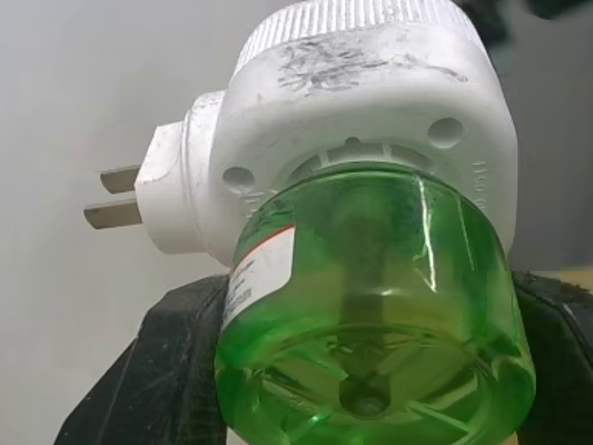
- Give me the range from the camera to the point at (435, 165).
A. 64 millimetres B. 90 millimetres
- B
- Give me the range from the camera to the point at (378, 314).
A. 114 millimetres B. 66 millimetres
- B
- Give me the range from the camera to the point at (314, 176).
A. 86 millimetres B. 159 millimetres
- A
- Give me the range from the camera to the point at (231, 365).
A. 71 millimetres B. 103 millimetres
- A
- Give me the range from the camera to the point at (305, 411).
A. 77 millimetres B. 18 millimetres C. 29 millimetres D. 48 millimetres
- A
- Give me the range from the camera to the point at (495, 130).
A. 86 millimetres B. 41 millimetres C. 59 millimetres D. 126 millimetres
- A
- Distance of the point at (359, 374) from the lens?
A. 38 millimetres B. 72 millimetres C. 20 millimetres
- B
